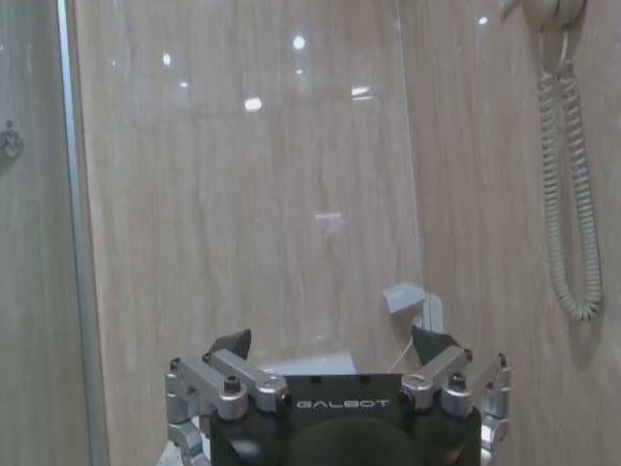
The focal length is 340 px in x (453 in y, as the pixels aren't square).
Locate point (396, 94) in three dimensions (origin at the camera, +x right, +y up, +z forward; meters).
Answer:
(0.289, 0.348, 1.129)

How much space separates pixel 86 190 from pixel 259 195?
56.4 centimetres

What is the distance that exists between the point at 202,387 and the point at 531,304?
599mm

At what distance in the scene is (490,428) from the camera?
0.533 ft

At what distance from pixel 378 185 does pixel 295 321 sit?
17.31 inches

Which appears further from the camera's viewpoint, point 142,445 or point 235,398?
point 142,445

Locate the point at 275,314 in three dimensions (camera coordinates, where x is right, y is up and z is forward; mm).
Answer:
(-114, -202, 1116)

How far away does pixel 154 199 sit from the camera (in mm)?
1122

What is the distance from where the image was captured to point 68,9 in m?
1.11

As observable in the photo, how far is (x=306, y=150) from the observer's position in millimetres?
1126

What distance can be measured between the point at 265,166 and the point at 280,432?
1.03 m

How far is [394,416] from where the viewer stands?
13.1cm

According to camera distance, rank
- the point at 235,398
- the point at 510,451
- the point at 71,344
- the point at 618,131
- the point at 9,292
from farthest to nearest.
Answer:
the point at 71,344 → the point at 9,292 → the point at 510,451 → the point at 618,131 → the point at 235,398

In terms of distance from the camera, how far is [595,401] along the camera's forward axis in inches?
17.55

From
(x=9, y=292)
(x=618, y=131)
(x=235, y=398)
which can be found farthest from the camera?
(x=9, y=292)

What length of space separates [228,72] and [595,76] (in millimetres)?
973

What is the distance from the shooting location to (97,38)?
3.703ft

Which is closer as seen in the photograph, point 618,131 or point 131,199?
point 618,131

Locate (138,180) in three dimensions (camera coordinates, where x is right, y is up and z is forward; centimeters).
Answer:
(-56.0, 12.9, 112.3)

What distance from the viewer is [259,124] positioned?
3.680ft

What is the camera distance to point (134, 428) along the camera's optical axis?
3.565 feet

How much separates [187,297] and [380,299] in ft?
2.08

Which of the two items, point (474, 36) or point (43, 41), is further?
point (43, 41)
